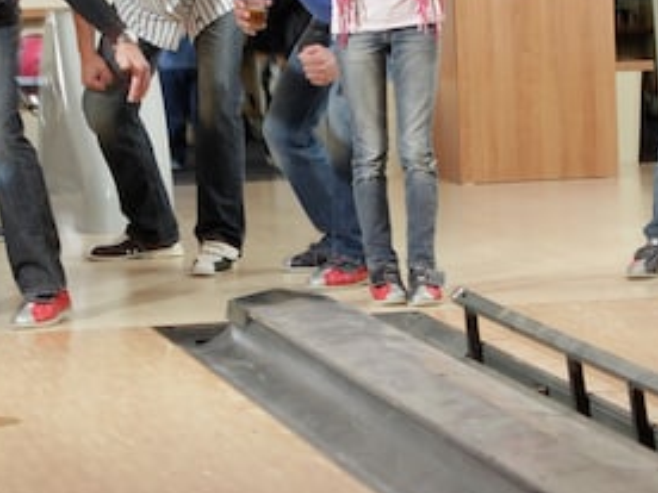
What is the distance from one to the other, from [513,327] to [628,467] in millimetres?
1319

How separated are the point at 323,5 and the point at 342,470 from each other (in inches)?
97.1

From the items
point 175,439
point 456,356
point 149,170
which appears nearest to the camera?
point 175,439

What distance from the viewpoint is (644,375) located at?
4979 mm

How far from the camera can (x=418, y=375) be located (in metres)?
5.27

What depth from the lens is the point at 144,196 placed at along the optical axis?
7948 mm

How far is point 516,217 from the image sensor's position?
8672 mm

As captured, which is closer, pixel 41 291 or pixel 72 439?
pixel 72 439

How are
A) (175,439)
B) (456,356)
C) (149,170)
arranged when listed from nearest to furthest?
(175,439)
(456,356)
(149,170)

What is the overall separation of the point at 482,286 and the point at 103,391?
1736mm

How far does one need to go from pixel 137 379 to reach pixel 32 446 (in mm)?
740

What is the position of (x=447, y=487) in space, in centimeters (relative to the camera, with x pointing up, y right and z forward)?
(-43, 21, 450)

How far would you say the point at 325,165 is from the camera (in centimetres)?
724

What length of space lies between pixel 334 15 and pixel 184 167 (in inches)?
221

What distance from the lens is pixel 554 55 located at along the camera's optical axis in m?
9.97

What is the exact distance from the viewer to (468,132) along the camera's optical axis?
9857 millimetres

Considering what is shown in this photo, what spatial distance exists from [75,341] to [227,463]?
158 cm

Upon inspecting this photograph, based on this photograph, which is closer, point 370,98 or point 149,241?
point 370,98

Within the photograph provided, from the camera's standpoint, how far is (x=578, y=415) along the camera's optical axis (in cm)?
507

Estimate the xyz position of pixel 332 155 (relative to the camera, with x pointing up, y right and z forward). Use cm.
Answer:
(25, 1, 711)

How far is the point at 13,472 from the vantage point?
4.73m

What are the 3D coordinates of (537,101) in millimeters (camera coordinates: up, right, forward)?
(570, 818, 9958)
